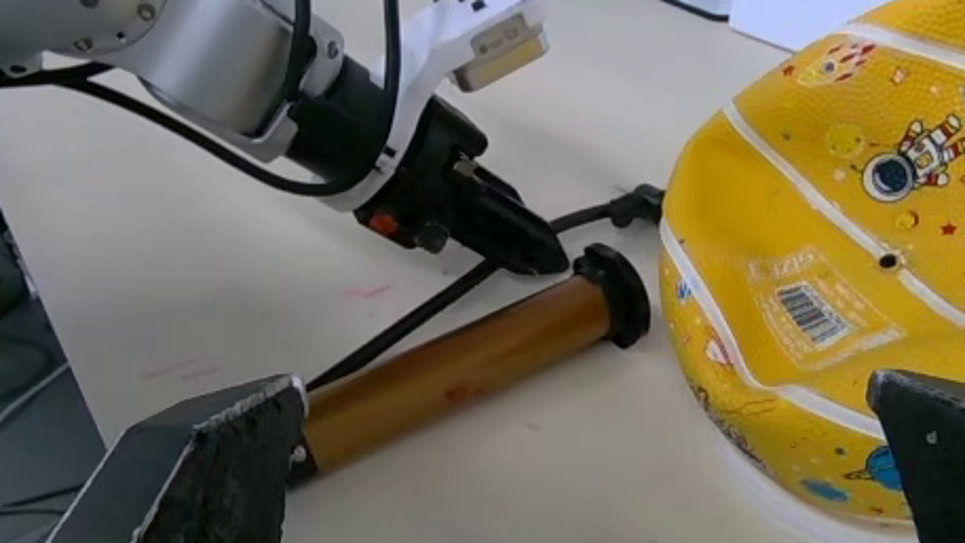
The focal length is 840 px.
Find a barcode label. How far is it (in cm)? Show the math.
Position in the image: (811, 311)
Edges: (786, 288), (837, 339)
Size in pixels = √((837 - 786)² + (339 - 288)²) = 72 px
Real size ≈ 2.5 cm
Distance from the camera = focal length × real size / size in pixels = 840 × 2.5 / 72 = 29.2 cm
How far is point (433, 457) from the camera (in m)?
0.315
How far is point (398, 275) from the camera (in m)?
0.398
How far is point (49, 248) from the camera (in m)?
0.424
